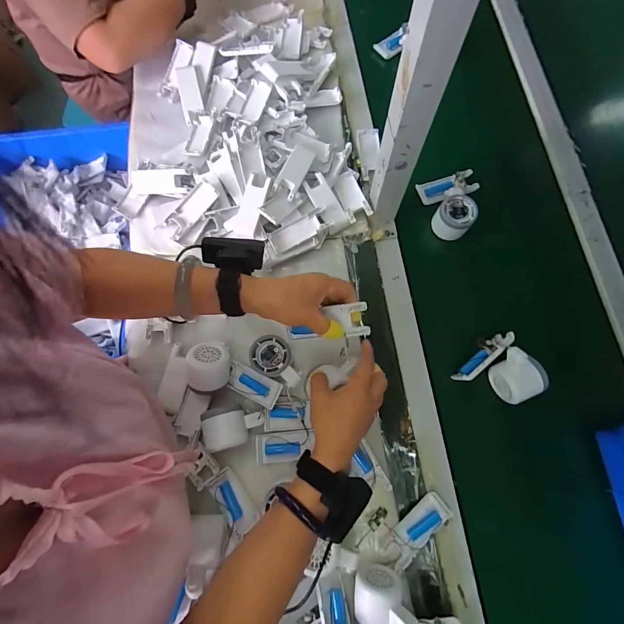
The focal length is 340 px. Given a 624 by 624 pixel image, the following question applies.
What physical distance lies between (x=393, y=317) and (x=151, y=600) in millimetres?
443

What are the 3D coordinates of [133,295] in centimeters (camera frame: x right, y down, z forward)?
(-18.7, -1.7, 35.4)

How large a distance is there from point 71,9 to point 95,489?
31.08 inches

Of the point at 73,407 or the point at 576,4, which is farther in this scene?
the point at 576,4

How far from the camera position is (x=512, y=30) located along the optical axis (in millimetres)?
638

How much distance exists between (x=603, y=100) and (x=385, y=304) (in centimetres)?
111.2

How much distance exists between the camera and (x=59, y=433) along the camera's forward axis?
0.743 feet

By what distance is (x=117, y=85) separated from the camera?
772mm

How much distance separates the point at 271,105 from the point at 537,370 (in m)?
0.603

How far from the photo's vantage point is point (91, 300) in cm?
35.0

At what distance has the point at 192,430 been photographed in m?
0.475

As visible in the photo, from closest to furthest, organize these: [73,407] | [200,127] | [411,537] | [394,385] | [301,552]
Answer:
[73,407] < [301,552] < [411,537] < [394,385] < [200,127]

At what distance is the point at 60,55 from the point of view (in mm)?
723

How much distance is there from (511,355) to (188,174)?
1.853ft

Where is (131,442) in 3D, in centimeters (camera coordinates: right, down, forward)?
(-14.7, 10.6, 27.5)

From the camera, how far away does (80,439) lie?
9.31 inches

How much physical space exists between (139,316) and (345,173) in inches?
15.74

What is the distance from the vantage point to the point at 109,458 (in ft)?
0.816

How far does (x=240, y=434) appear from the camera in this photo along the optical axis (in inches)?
18.40

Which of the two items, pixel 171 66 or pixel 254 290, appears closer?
pixel 254 290

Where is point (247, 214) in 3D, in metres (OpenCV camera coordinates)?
(-0.102, -0.155, 0.534)

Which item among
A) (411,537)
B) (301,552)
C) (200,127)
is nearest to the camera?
(301,552)

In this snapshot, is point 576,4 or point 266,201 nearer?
point 266,201
